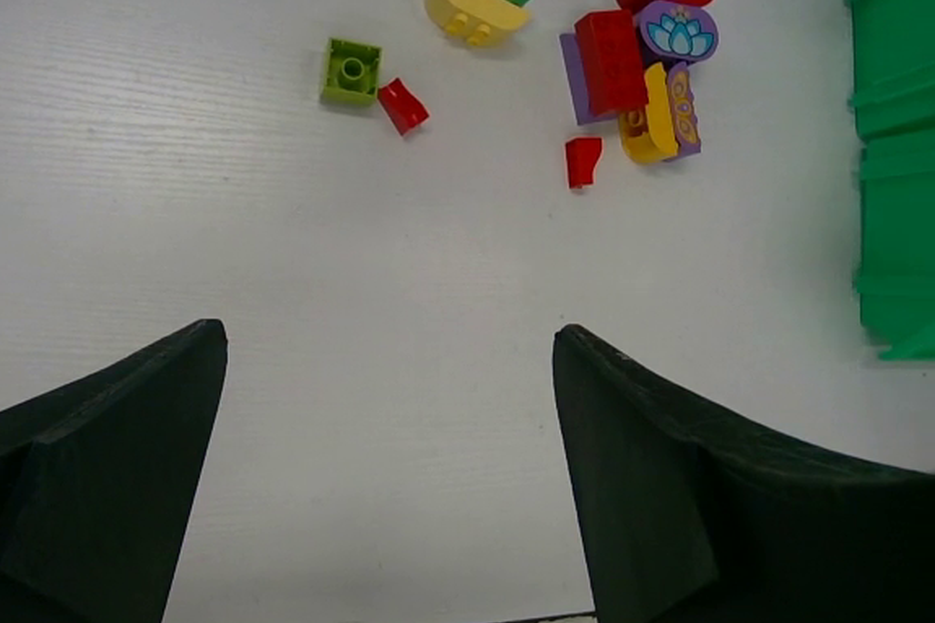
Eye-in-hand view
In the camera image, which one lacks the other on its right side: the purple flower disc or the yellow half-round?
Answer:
The purple flower disc.
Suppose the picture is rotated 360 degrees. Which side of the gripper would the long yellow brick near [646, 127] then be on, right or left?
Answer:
Right.
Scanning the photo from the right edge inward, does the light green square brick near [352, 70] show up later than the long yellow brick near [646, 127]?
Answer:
Yes.
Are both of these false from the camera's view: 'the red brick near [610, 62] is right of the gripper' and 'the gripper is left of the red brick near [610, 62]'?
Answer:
No.
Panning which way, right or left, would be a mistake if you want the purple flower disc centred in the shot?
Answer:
Left.
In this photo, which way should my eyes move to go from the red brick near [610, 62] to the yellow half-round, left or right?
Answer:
Left.
